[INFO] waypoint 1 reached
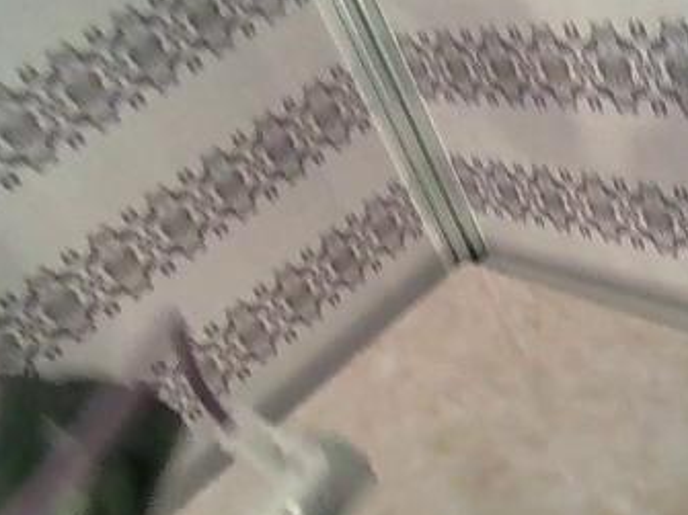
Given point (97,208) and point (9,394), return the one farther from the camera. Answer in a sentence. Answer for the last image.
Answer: In terms of distance to the camera, between point (97,208) and point (9,394) the larger belongs to point (97,208).
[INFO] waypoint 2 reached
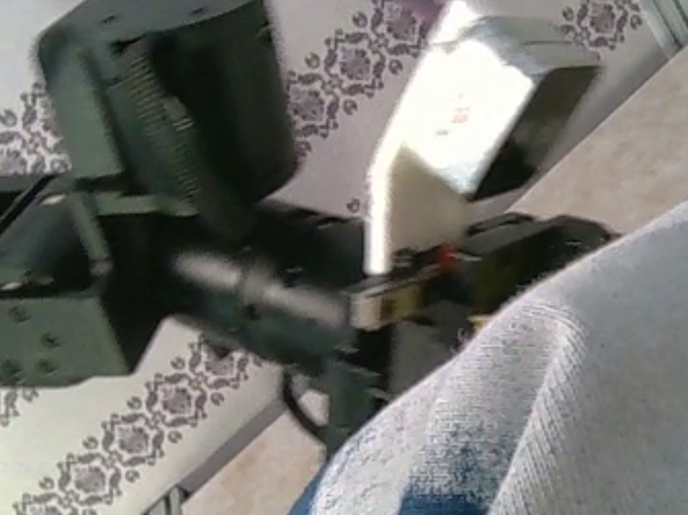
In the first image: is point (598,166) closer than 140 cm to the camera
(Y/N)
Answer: Y
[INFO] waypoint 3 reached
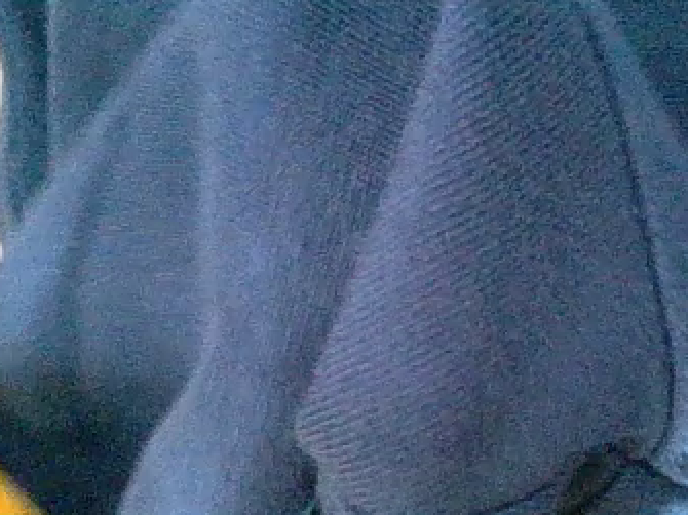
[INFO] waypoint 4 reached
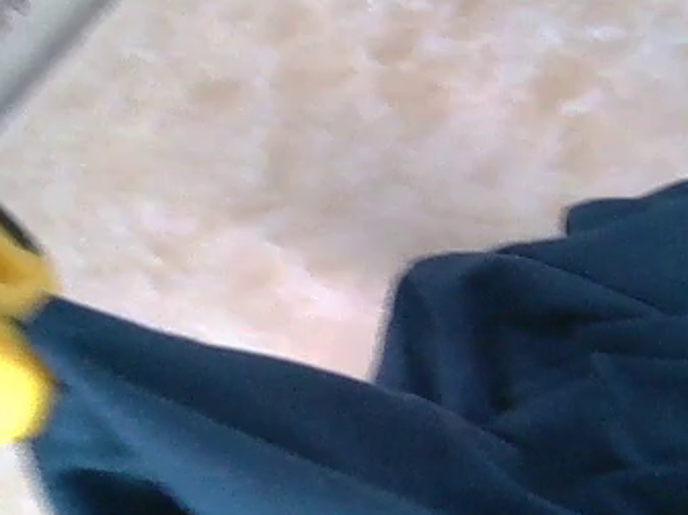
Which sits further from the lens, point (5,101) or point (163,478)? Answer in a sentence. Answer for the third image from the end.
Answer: When point (163,478) and point (5,101) are compared by camera distance, the farther is point (163,478).
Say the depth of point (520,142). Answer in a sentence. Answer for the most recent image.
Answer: Point (520,142) has a depth from the camera of 45.0 cm.
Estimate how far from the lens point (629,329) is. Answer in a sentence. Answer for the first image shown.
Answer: From where the picture was taken, point (629,329) is about 64.7 cm away.
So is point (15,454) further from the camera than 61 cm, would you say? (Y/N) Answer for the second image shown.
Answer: Y
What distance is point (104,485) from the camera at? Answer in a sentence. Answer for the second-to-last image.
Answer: The distance between the camera and point (104,485) comes out to 14.5 cm.
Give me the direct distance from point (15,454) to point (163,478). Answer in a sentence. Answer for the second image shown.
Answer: distance from point (15,454) to point (163,478) is roughly 14.4 cm
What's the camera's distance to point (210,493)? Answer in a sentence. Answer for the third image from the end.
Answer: From the look of it, point (210,493) is 78.8 cm from the camera.
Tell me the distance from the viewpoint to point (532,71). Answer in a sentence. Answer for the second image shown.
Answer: The depth of point (532,71) is 20.0 cm.
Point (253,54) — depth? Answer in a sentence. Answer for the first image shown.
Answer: From where the picture was taken, point (253,54) is about 74.2 cm away.
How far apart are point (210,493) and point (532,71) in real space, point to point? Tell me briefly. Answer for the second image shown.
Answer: Straight-line distance, point (210,493) to point (532,71): 67.4 cm.
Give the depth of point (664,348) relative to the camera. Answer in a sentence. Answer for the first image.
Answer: Point (664,348) has a depth from the camera of 61.1 cm.
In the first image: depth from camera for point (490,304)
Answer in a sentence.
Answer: Relative to the camera, point (490,304) sits at a depth of 76.7 cm.
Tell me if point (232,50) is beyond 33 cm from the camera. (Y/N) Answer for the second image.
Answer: N
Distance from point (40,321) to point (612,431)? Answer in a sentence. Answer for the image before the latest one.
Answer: The vector from point (612,431) to point (40,321) has a length of 10.1 cm.
